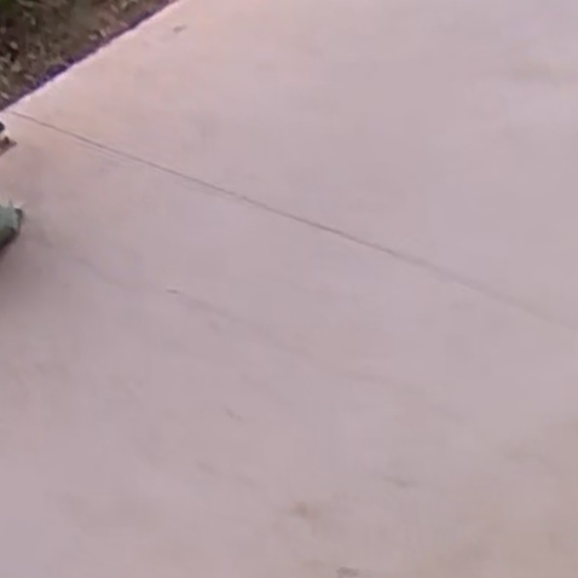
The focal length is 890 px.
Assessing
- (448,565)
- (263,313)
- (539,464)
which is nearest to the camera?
(448,565)

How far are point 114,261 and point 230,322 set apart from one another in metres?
0.327

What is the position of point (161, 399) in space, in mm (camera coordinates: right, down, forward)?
(-252, 219, 1736)

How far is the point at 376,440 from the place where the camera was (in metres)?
1.691

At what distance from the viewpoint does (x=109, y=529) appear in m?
1.499

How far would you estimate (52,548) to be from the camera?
1443 millimetres

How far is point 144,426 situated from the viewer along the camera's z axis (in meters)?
1.673

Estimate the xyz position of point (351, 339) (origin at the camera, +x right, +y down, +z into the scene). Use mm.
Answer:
(131, 106, 1873)

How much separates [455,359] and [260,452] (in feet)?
1.537

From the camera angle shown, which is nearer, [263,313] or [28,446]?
[28,446]

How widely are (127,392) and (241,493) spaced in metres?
0.328

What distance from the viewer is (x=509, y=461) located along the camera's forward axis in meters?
1.680

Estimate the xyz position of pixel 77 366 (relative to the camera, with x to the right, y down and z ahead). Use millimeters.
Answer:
(-431, 160, 1793)

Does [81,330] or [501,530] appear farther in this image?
[81,330]

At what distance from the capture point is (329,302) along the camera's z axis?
1.981 m

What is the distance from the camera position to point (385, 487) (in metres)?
1.617

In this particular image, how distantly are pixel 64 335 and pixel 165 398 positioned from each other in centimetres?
31.6

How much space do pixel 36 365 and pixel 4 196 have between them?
1.935ft

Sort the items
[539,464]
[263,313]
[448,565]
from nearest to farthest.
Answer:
[448,565] → [539,464] → [263,313]

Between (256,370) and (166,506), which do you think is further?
(256,370)

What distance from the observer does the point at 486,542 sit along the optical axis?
1.550 meters

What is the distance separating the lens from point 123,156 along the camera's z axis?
7.524 ft

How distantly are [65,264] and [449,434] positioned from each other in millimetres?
933
